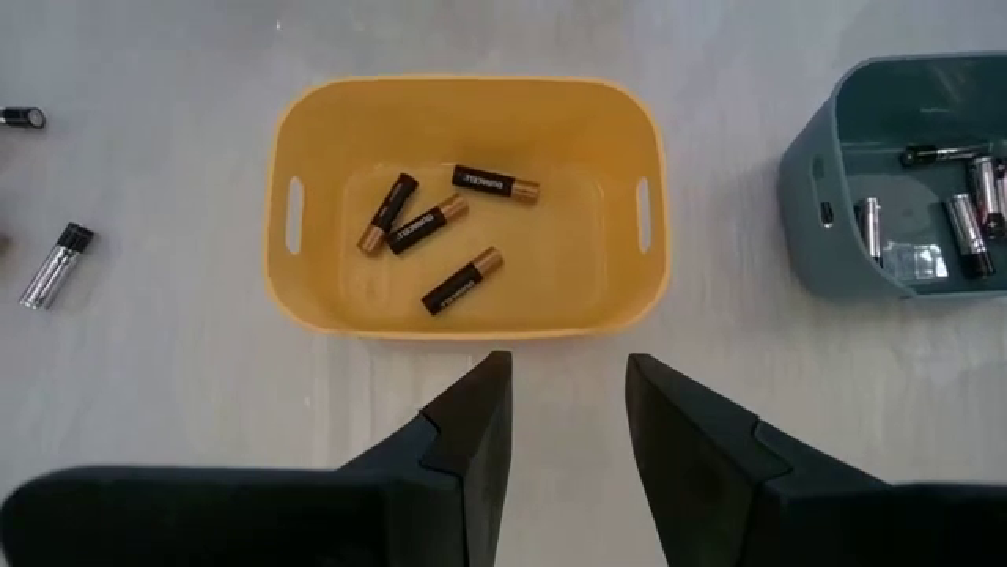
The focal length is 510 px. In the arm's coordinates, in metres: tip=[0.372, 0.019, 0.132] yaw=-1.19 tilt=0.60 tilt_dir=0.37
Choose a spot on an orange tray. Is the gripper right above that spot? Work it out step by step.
Orange tray: at (466, 95)
Where the gripper would land: (527, 399)
Offset right in the image: about -0.027 m
Offset up in the image: about 0.124 m
Image right, in the arm's axes = (cos(yaw), sin(yaw)) = (cos(-1.19), sin(-1.19)) = (0.372, -0.928)
Image up, in the arm's axes = (-sin(yaw), cos(yaw)) = (0.928, 0.372)
Move = offset right * image right + offset up * image up = -0.027 * (0.372, -0.928) + 0.124 * (0.928, 0.372) = (0.105, 0.071) m
New position = tip + move = (0.372, 0.019) + (0.105, 0.071) = (0.477, 0.090) m
Distance to move = sqrt(0.105^2 + 0.071^2) = 0.127 m
Lined up (within 0.02 m)? 0.127 >= 0.02, so no
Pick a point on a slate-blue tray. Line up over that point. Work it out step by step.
Slate-blue tray: at (803, 199)
Where the gripper would land: (527, 399)
Offset right in the image: about 0.130 m
Offset up in the image: about 0.091 m
Image right, in the arm's axes = (cos(yaw), sin(yaw)) = (cos(-1.19), sin(-1.19)) = (0.372, -0.928)
Image up, in the arm's axes = (-sin(yaw), cos(yaw)) = (0.928, 0.372)
Move = offset right * image right + offset up * image up = 0.130 * (0.372, -0.928) + 0.091 * (0.928, 0.372) = (0.133, -0.087) m
New position = tip + move = (0.372, 0.019) + (0.133, -0.087) = (0.505, -0.068) m
Distance to move = sqrt(0.133^2 + (-0.087)^2) = 0.159 m
Already lined up (within 0.02 m)? 0.159 >= 0.02, so no
